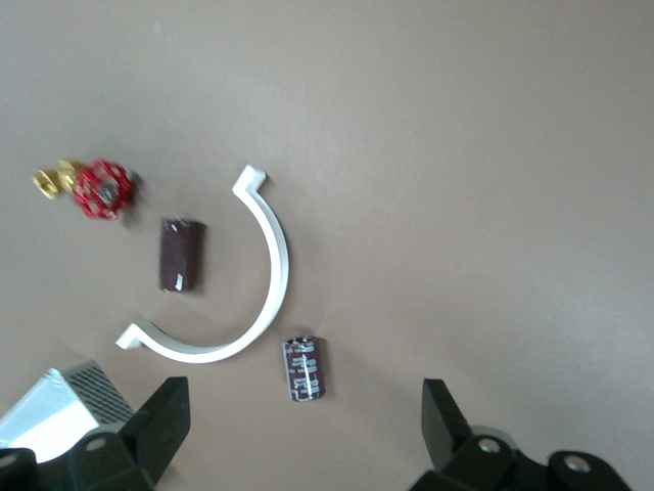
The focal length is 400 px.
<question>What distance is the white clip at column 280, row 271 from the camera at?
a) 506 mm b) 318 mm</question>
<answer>b) 318 mm</answer>
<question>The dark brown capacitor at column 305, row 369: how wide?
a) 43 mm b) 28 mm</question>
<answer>b) 28 mm</answer>
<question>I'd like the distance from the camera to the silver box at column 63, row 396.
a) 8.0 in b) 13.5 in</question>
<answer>b) 13.5 in</answer>
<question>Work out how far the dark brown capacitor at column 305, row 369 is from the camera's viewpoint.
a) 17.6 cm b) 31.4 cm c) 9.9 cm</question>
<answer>b) 31.4 cm</answer>
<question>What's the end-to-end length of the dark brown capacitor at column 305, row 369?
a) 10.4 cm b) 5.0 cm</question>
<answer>b) 5.0 cm</answer>
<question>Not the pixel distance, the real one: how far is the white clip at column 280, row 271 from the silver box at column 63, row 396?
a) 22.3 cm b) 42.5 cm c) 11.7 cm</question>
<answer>a) 22.3 cm</answer>
